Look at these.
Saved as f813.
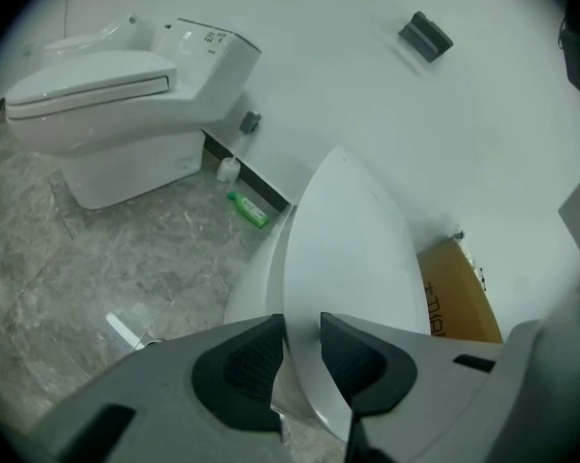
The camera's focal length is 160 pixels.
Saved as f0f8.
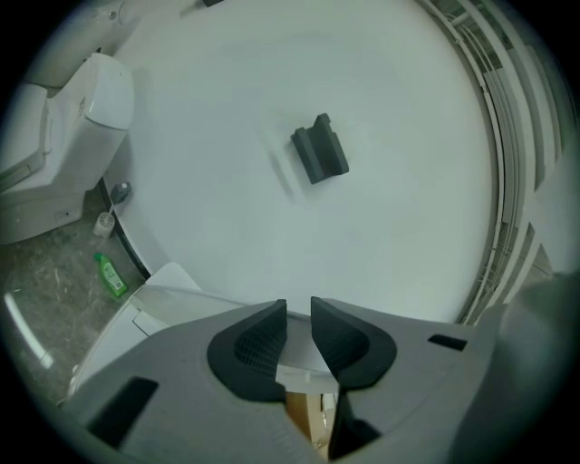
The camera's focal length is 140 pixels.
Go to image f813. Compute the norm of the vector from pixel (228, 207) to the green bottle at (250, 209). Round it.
approx 0.11 meters
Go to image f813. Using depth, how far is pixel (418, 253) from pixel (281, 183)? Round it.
It comes to 0.87 meters.
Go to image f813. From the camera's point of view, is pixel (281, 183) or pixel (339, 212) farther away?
Pixel (281, 183) is deeper.
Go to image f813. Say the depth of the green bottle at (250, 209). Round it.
It's 0.75 meters away.
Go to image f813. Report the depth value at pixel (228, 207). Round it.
Approximately 0.73 meters.
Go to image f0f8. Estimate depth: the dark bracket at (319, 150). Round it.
0.36 meters from the camera.
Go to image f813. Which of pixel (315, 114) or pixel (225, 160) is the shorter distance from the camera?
Looks like pixel (315, 114).
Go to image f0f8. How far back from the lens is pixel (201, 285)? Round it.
Pixel (201, 285) sits about 0.54 meters away.
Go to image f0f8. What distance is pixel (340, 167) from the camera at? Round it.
Around 0.34 meters.
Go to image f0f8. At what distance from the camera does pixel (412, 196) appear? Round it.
I'd estimate 0.46 meters.
